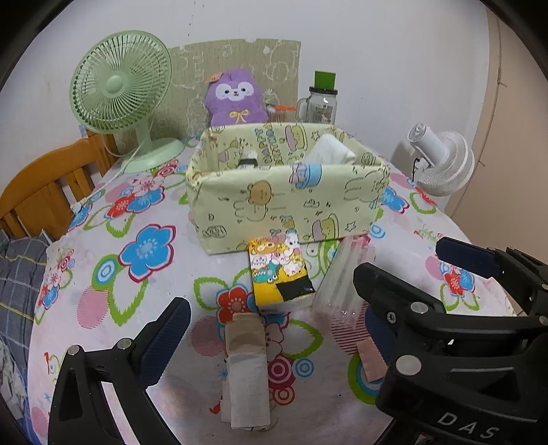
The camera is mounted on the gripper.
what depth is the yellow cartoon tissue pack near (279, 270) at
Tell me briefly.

Roughly 183 millimeters from the viewpoint.

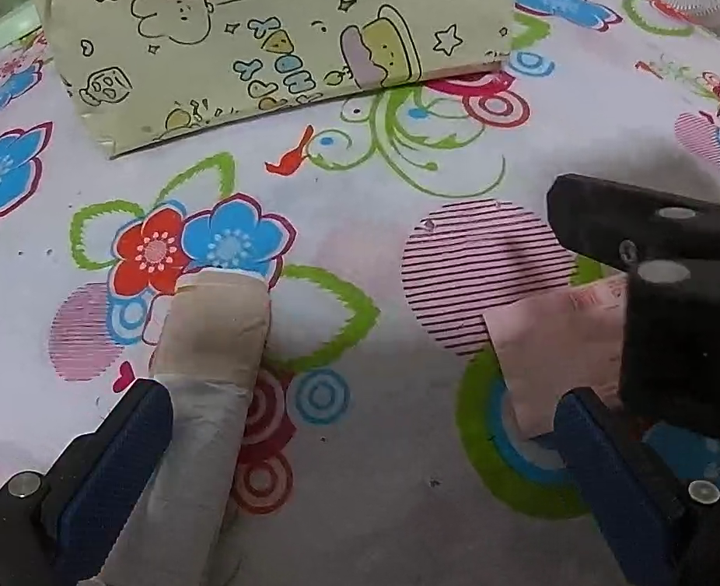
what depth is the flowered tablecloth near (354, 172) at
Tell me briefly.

Roughly 173 millimeters from the viewpoint.

